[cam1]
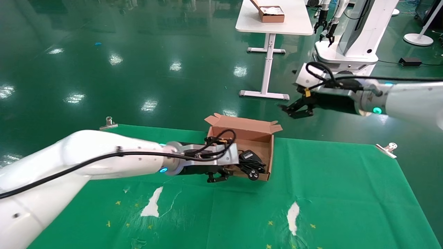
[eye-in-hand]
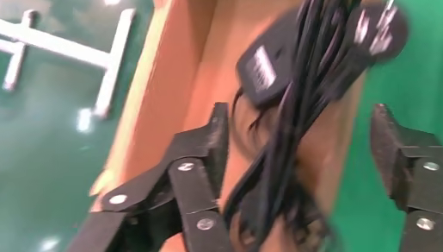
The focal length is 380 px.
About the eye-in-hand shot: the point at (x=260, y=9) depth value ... 35 centimetres
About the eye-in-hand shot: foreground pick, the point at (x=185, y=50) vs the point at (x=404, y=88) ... the point at (x=404, y=88)
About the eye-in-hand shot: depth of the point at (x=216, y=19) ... 38 centimetres
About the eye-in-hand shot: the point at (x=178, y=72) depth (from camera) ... 37 centimetres
